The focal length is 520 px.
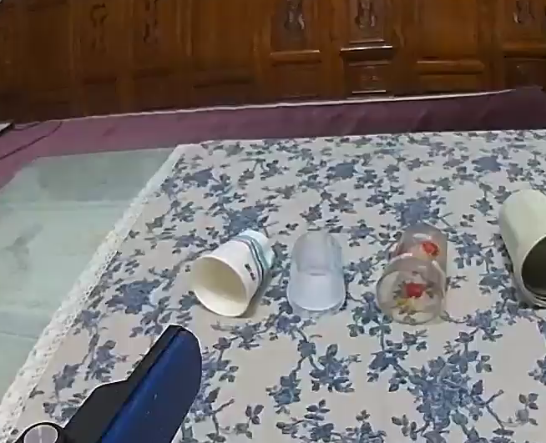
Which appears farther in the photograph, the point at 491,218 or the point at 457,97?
the point at 457,97

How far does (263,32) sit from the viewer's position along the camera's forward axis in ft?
5.05

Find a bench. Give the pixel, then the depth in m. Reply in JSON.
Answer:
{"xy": [276, 33], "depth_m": 1.529}

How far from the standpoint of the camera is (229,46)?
157.5cm

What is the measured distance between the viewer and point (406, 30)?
4.709 feet

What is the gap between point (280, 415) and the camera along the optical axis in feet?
1.36

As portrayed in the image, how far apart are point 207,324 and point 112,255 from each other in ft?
0.70

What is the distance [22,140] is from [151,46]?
54.3cm

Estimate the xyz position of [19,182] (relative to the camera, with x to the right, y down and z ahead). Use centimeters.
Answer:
(-53.8, -6.9, 98.1)

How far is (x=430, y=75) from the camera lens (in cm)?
145.3

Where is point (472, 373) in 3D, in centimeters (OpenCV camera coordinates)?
(16.9, 13.7, 41.4)

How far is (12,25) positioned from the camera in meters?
1.73

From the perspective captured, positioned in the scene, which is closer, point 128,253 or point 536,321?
point 536,321

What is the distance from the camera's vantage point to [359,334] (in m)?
0.48

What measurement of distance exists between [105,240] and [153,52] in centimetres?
110.7

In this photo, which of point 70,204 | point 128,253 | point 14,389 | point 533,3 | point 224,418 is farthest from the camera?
point 533,3

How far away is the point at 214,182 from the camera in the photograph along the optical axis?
0.83 meters

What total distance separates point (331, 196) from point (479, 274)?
270 mm
